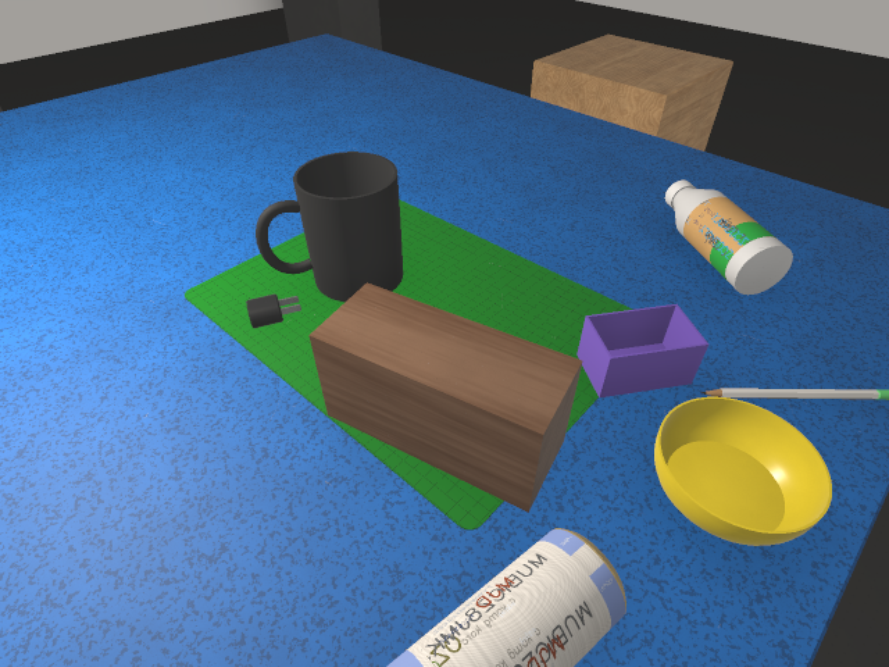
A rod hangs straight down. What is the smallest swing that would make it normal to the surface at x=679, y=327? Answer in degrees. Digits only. 90
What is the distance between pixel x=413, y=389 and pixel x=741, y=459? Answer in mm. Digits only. 226
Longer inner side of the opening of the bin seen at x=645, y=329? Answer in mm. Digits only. 73
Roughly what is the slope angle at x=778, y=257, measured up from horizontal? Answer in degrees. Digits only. 90
